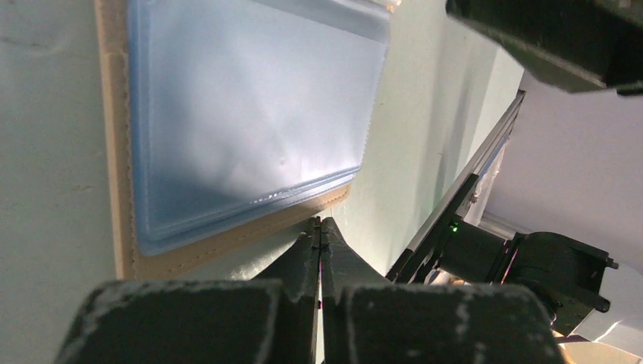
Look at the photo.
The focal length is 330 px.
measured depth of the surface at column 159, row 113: 7 centimeters
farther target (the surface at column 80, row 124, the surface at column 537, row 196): The surface at column 537, row 196
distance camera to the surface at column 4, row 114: 5 centimeters
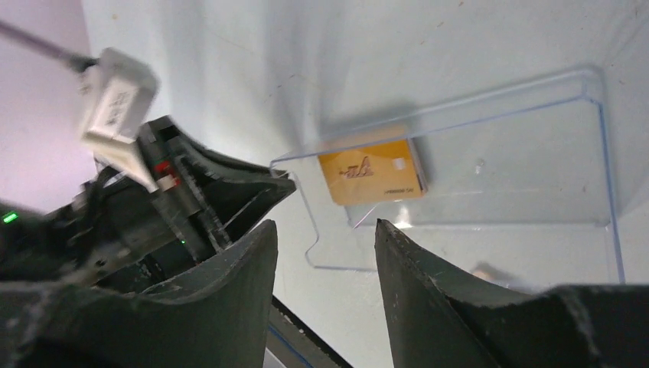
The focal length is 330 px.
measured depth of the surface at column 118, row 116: 18 centimeters
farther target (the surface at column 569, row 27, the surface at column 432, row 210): The surface at column 432, row 210
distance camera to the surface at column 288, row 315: 46 centimeters
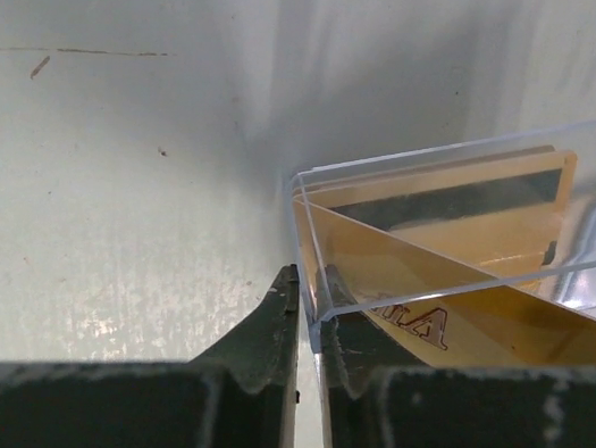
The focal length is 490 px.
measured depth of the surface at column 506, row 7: 15 centimeters
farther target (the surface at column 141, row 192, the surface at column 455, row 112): The surface at column 455, row 112
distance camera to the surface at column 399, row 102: 16 centimeters
